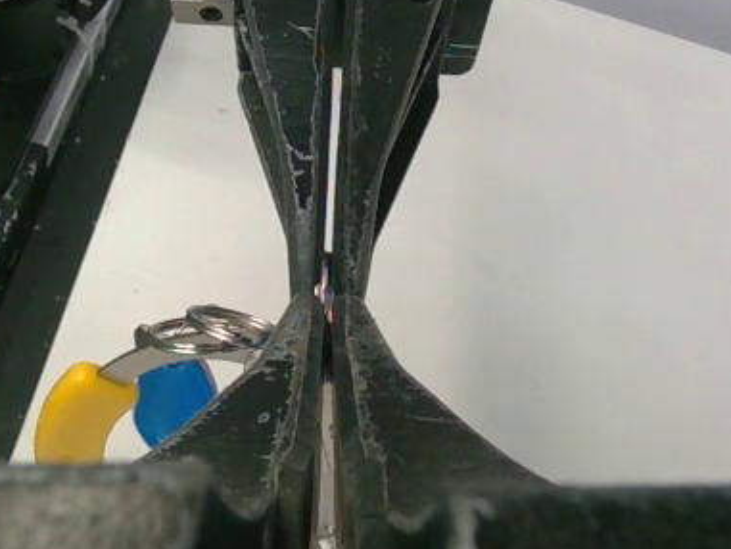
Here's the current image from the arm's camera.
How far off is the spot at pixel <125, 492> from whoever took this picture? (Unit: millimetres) 34 mm
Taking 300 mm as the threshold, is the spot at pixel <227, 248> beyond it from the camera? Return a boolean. True
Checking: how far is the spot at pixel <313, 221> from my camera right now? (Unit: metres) 0.165 m
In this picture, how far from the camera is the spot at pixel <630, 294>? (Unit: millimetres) 538 mm
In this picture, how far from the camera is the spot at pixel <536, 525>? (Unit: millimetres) 34 mm
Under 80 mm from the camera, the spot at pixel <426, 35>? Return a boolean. False
